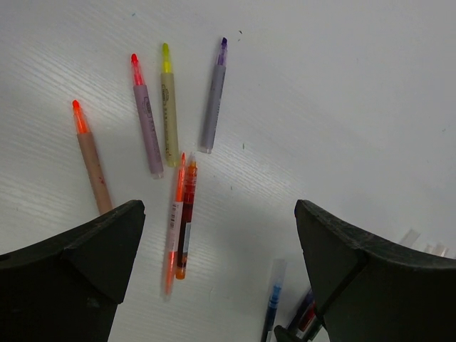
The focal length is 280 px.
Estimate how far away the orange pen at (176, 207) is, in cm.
27.4
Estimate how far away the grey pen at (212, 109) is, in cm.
25.3
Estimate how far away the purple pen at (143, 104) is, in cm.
23.6
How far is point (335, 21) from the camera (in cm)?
29.3
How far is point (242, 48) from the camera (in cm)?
26.1
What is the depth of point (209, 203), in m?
0.274
